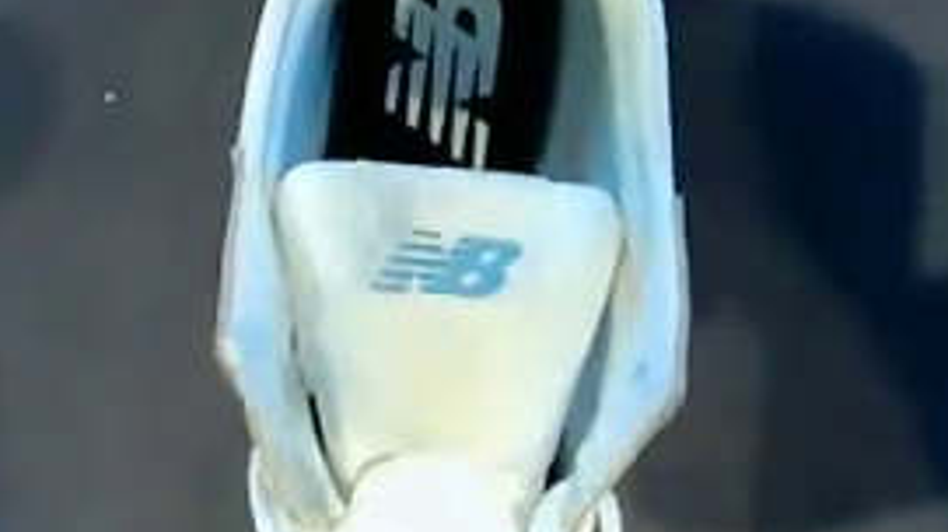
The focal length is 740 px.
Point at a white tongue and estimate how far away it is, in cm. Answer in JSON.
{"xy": [449, 288], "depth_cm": 13.7}
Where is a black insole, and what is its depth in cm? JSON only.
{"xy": [449, 15], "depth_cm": 17.4}
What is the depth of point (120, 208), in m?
0.24
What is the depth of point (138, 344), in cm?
25.8
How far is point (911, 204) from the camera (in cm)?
20.8
